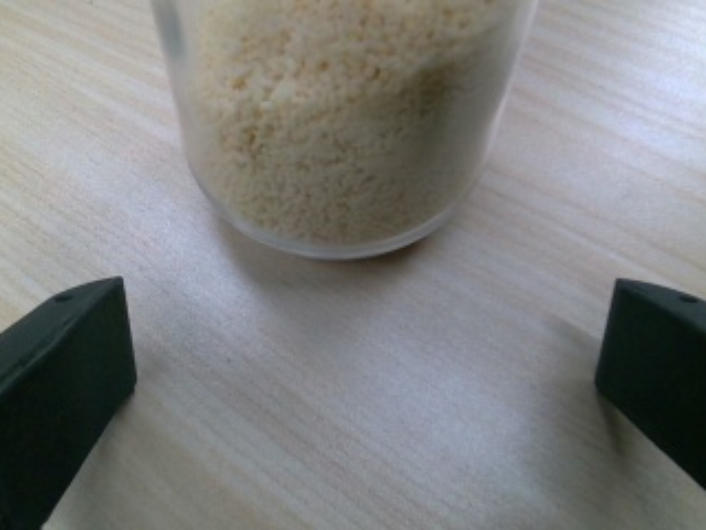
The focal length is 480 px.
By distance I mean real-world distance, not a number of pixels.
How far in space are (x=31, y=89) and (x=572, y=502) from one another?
202 mm

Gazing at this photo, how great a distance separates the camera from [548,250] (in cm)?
13.4

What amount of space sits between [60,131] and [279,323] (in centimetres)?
9.9

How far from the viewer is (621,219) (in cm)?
14.0

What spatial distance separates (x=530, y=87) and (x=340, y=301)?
0.340 ft

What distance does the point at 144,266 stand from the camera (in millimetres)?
126

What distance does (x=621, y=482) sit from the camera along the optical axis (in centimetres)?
10.7

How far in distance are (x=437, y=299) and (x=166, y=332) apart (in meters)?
0.07

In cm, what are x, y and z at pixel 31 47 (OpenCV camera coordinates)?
(-11.9, -8.1, 16.9)

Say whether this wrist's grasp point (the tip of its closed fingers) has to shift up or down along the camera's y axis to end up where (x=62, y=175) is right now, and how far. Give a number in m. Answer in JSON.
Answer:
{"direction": "up", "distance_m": 0.034}

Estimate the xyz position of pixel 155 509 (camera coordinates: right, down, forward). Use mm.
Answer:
(-41, 51, 98)

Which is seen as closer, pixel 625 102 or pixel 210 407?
pixel 210 407

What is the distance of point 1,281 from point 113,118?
0.207ft

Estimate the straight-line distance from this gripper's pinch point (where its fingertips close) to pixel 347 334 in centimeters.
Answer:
1.3

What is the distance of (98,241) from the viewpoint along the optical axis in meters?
0.13

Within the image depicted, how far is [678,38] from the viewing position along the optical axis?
7.21 inches

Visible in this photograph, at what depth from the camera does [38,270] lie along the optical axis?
123mm

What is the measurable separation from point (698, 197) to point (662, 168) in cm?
1.3

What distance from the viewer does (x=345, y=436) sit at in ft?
0.35

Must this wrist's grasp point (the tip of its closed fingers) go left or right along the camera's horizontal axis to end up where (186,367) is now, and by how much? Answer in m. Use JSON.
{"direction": "left", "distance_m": 0.041}

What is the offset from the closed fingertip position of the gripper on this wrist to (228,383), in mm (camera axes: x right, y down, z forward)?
(-31, 21, -1)

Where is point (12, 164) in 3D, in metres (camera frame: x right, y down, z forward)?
(-0.105, -0.031, 0.140)

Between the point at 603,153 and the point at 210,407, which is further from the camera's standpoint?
the point at 603,153

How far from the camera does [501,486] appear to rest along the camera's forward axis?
0.10 m
